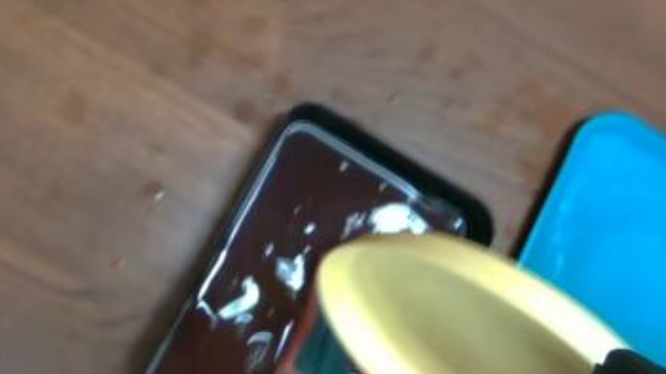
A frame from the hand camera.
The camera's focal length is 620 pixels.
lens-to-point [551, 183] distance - 55.4 cm.
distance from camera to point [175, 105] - 47.5 cm.
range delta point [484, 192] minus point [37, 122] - 9.0 cm.
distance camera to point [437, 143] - 53.1 cm.
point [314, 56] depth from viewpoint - 51.1 cm.
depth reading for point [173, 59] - 48.0 cm.
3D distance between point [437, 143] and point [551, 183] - 11.1 cm.
